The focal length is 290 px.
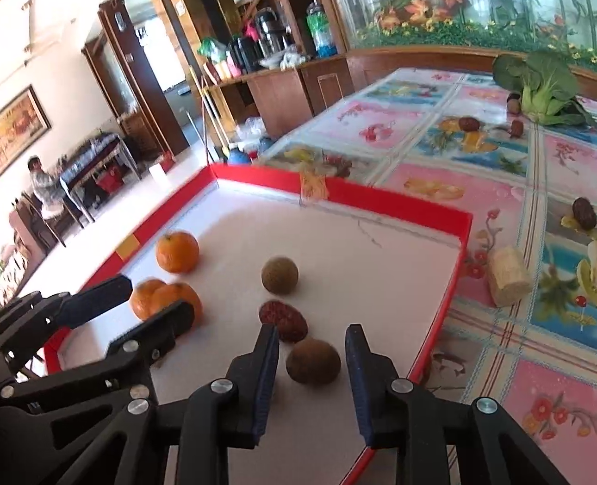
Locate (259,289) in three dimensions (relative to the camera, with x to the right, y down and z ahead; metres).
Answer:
(-0.026, 0.031, 0.186)

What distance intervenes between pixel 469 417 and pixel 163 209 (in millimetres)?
292

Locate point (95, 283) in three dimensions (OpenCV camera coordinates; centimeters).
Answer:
(-19.7, 3.6, 22.2)

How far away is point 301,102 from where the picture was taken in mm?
1387

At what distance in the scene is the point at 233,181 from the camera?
0.953 ft

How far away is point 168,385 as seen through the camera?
0.148 metres

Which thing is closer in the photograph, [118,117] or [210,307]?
[210,307]

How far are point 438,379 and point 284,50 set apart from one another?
1.647 m

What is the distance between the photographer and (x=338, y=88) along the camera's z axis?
1316mm

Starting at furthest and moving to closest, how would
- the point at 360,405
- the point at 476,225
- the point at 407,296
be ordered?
the point at 476,225
the point at 407,296
the point at 360,405

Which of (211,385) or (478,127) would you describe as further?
(478,127)

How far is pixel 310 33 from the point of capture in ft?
4.008

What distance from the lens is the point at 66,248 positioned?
105.53 inches

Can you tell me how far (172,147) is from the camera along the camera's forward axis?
3287 mm

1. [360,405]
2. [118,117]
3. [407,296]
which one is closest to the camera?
[360,405]

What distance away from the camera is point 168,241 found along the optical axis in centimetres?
20.4

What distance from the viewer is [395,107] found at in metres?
0.370

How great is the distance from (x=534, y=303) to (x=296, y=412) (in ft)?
0.484

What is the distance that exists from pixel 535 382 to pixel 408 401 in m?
0.095

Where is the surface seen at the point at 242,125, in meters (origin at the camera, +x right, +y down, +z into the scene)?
(-0.401, -0.829, 1.870)

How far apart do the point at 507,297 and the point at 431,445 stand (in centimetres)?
11.3

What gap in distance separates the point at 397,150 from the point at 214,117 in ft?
6.603

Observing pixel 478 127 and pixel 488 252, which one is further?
pixel 478 127
